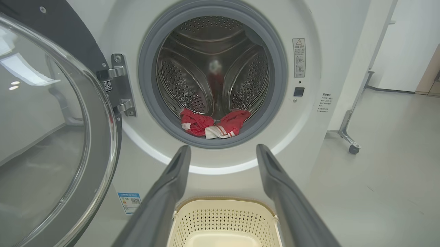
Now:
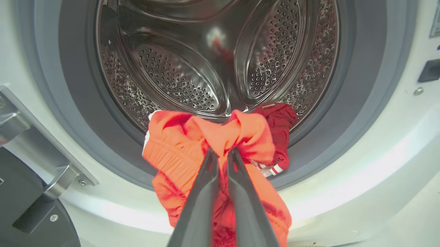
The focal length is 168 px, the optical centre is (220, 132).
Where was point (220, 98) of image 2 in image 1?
[209, 106]
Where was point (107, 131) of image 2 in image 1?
[155, 89]
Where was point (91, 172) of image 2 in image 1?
[137, 108]
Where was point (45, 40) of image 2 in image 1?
[155, 43]
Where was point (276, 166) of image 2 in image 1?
[231, 132]
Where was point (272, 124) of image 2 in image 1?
[237, 118]
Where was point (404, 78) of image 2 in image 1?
[287, 92]
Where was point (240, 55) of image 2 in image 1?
[228, 81]
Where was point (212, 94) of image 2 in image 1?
[204, 102]
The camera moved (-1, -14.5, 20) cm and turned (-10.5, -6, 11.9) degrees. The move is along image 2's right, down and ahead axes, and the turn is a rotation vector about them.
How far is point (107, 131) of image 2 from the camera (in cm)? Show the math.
Same point in image 1: (155, 89)
Lens distortion: small
Corrected for the turn = (155, 89) rotated by (10.5, 6, -11.9) degrees = (161, 70)
Parallax in y = 70 − 131 = -61 px
Pixels from centre = 70 − 132 = -62 px
Depth = (focal length × move down − pixels from centre × move ahead) ÷ parallax = (168 × (-14.5) − (-62) × 20) ÷ (-61) = (-2436 − (-1240)) ÷ (-61) = -1196 ÷ (-61) = 19.6 cm
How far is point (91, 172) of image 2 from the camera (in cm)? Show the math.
Same point in image 1: (137, 108)
Lens distortion: small
Corrected for the turn = (137, 108) rotated by (10.5, 6, -11.9) degrees = (149, 93)
Parallax in y = 93 − 172 = -79 px
Pixels from centre = 93 − 132 = -39 px
Depth = (focal length × move down − pixels from centre × move ahead) ÷ parallax = (168 × (-14.5) − (-39) × 20) ÷ (-79) = (-2436 − (-780)) ÷ (-79) = -1656 ÷ (-79) = 21.0 cm
